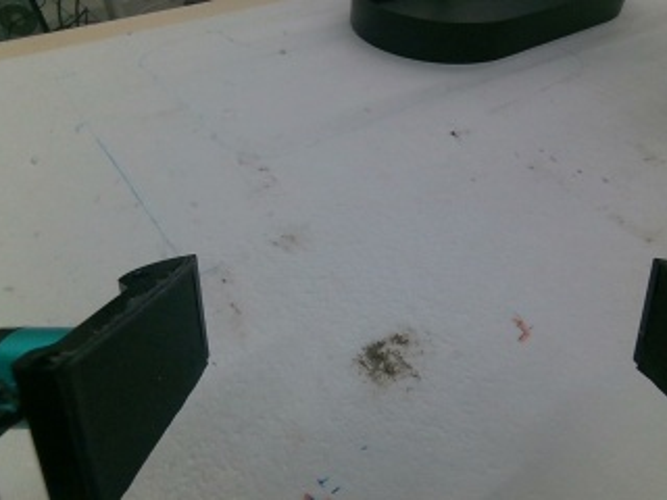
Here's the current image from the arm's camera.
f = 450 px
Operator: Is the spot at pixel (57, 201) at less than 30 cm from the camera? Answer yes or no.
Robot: yes
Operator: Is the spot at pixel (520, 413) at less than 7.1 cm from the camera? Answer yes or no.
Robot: no
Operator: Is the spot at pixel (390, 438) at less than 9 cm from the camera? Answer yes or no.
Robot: no
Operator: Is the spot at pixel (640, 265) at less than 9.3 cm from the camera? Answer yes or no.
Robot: no
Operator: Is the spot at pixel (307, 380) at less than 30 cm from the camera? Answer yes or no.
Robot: yes
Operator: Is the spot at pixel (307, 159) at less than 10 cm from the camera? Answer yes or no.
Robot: no
